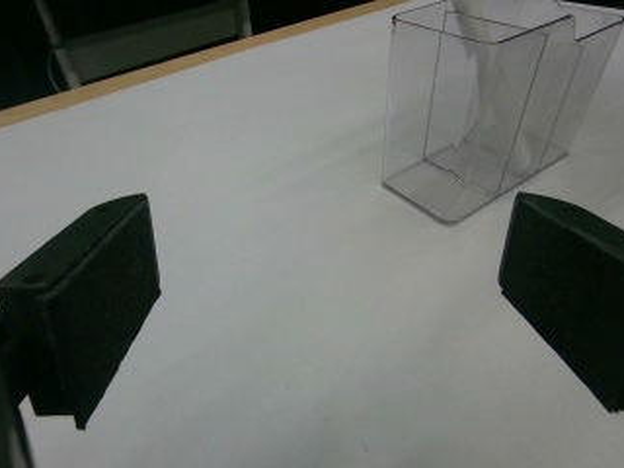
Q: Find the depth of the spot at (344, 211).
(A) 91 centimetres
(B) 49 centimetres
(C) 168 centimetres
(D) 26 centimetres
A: D
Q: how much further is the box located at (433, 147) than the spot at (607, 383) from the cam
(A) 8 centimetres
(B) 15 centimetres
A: B
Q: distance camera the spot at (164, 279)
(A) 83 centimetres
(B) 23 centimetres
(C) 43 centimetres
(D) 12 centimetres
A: B
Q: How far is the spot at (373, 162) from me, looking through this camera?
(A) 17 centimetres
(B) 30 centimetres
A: B
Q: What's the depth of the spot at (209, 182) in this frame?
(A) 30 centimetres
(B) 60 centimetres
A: A
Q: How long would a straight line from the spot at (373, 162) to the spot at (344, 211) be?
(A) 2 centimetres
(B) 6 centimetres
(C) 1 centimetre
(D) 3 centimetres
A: B
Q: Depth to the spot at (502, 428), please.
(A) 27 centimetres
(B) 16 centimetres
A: B
